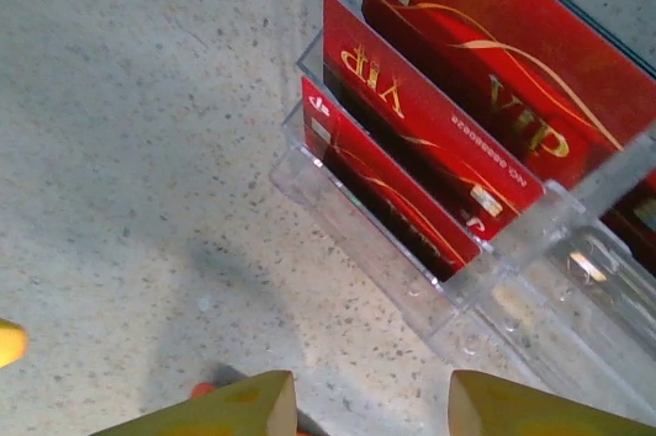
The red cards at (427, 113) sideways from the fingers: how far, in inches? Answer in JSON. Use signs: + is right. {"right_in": 0.7}
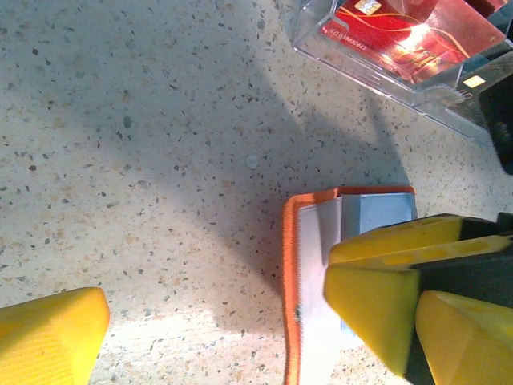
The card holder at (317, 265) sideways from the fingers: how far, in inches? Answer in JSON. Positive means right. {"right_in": 1.3}
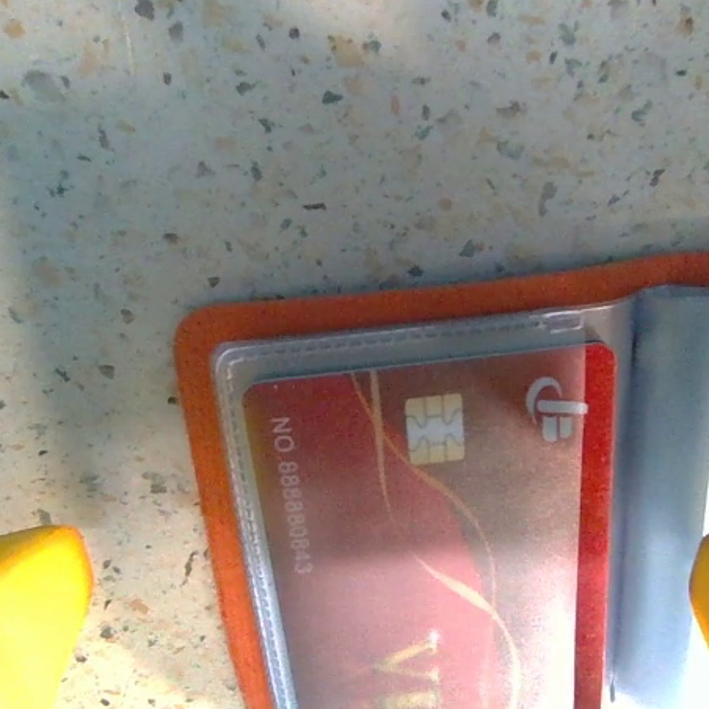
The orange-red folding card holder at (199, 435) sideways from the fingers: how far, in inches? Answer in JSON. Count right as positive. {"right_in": -1.2}
